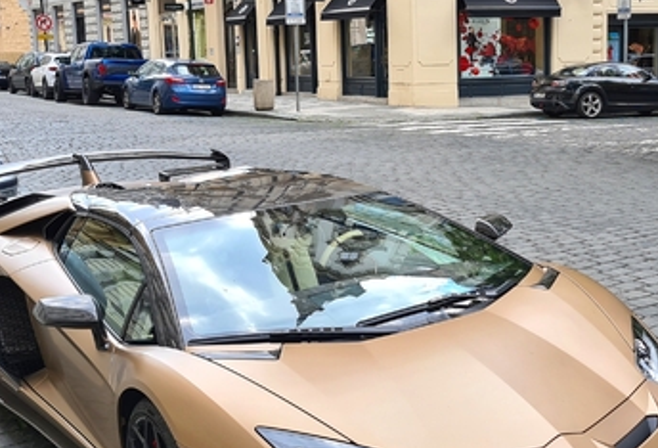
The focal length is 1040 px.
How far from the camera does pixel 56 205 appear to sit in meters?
5.05

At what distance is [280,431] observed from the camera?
122 inches

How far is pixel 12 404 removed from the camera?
504cm

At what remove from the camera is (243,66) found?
37.3 m

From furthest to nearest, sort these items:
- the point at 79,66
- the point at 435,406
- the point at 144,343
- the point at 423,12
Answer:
the point at 79,66 → the point at 423,12 → the point at 144,343 → the point at 435,406

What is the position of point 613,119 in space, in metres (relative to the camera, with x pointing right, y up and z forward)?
(6.51, 2.39, 23.70)

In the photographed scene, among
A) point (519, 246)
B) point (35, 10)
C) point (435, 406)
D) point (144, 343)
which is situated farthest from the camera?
point (35, 10)

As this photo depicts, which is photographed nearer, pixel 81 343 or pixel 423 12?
pixel 81 343

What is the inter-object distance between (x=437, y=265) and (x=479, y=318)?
539 millimetres

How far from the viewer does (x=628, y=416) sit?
3332 millimetres

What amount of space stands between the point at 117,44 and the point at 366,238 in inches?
1154

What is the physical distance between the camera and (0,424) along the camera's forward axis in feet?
17.8

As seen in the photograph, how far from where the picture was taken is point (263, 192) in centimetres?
466

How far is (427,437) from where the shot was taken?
3.05 metres

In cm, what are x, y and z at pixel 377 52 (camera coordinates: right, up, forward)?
(137, 475, 2914)

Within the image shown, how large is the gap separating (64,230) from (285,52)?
30.3 metres

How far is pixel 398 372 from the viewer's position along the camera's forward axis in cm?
333

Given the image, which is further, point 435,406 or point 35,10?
point 35,10

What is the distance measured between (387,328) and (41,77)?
33.3 meters

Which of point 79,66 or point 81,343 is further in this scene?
point 79,66

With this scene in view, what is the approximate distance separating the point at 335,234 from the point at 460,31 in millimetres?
24666

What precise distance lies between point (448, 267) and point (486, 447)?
1309 millimetres

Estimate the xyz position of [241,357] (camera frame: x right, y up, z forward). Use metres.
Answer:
(-0.29, -0.44, 3.49)
